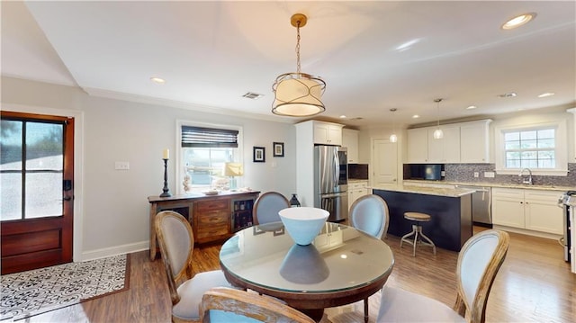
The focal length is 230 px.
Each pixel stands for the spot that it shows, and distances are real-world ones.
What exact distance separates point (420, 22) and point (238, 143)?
11.1 ft

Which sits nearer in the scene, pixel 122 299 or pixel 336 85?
pixel 122 299

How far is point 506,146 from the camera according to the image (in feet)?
15.2

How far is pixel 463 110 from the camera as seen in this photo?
169 inches

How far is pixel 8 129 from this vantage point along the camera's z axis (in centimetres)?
267

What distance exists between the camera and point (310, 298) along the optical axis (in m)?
1.06

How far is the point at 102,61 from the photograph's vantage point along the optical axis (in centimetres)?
226

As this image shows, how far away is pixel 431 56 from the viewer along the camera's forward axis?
2164mm

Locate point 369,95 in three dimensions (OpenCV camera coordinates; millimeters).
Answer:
(1219, -983, 3398)

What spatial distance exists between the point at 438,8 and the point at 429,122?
478 cm

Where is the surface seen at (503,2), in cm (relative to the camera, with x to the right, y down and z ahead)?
(138, -102, 145)

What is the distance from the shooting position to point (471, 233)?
3578 mm

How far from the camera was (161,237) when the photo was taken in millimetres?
1466

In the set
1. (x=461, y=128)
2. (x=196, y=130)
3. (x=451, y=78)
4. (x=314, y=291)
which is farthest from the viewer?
(x=461, y=128)

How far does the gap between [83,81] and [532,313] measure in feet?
17.1

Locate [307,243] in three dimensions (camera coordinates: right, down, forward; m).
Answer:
(0.14, 0.59, 1.63)

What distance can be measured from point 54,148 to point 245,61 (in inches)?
109

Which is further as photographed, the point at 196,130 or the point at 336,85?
the point at 196,130

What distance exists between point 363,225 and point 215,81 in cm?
240

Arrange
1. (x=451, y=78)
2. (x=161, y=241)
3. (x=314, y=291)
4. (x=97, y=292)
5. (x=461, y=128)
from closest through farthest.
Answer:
(x=314, y=291) → (x=161, y=241) → (x=97, y=292) → (x=451, y=78) → (x=461, y=128)

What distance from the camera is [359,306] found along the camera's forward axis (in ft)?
6.86

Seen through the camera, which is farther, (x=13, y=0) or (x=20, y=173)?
(x=20, y=173)

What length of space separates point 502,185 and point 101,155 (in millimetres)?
6815
